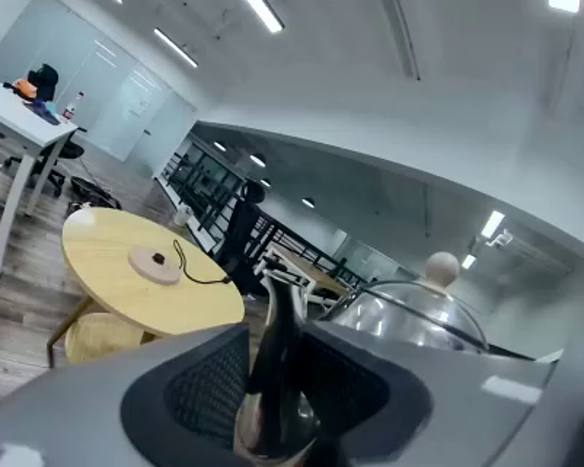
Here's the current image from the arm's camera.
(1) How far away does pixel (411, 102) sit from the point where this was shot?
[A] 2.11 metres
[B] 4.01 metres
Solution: A
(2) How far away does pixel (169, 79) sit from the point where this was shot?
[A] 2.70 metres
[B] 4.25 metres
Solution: B
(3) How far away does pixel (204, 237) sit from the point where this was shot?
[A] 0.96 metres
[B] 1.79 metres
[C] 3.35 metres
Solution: C
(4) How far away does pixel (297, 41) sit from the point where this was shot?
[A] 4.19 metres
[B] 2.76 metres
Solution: B
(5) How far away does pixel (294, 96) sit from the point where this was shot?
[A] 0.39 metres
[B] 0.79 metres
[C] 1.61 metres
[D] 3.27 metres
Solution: D
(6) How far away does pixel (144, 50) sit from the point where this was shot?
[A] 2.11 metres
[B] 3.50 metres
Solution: B
